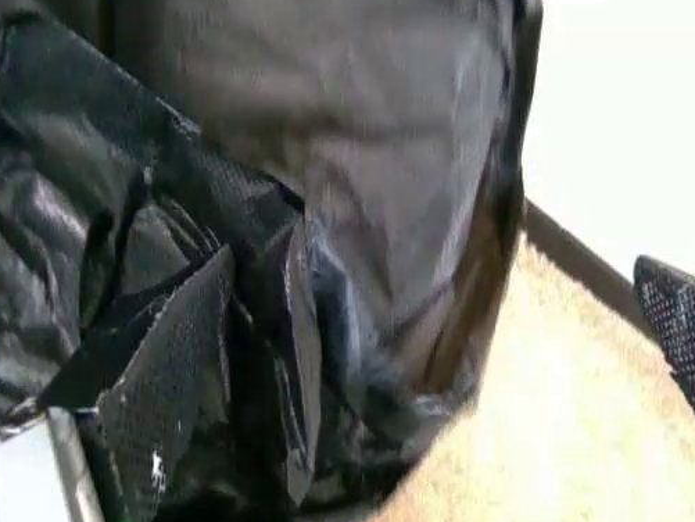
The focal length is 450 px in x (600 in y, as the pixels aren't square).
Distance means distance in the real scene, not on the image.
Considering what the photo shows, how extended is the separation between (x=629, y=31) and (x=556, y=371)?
32.4cm

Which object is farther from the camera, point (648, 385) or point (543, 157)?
point (648, 385)

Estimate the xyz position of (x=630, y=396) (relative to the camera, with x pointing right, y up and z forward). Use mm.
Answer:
(394, -142, 598)

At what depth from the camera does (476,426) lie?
0.507m

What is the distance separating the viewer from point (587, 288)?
0.616 meters

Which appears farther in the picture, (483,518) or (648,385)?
(648,385)

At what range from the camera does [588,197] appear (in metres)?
0.514

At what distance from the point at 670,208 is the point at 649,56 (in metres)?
0.162

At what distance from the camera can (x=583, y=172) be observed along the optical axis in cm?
49.5

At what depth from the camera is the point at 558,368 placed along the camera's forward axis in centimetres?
56.9

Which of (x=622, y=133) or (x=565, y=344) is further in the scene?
(x=565, y=344)

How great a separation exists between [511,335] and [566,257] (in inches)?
4.90

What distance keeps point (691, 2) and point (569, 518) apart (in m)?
0.424

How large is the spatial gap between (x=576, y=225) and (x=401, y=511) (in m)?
0.340

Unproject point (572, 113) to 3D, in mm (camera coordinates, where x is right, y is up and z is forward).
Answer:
(235, 116, 452)

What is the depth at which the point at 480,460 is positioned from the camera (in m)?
0.497

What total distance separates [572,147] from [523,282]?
158 mm

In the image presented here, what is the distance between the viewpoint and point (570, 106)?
447 mm

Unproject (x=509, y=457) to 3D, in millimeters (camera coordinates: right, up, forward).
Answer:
(188, -171, 510)

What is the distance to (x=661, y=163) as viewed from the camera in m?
0.445

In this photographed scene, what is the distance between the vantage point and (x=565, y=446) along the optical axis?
539mm
